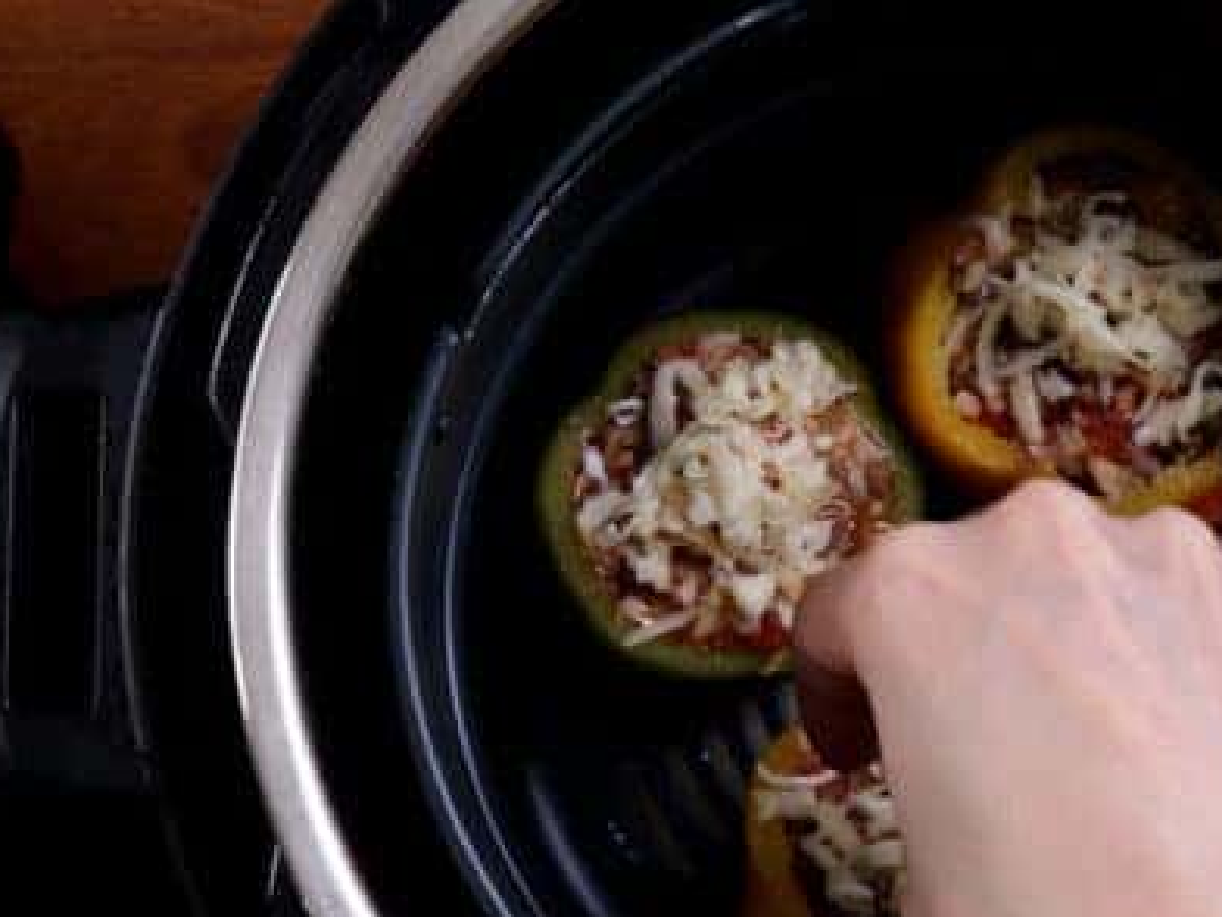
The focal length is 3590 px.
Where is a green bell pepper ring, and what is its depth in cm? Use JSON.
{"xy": [637, 385], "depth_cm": 64.3}
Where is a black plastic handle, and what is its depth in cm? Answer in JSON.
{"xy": [35, 550], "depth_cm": 58.6}
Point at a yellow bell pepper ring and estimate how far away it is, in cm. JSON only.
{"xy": [1158, 207], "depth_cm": 64.0}
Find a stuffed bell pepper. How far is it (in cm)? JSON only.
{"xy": [1089, 329], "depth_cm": 63.0}
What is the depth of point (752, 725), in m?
0.649
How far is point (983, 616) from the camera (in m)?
0.501
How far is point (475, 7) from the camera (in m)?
0.554
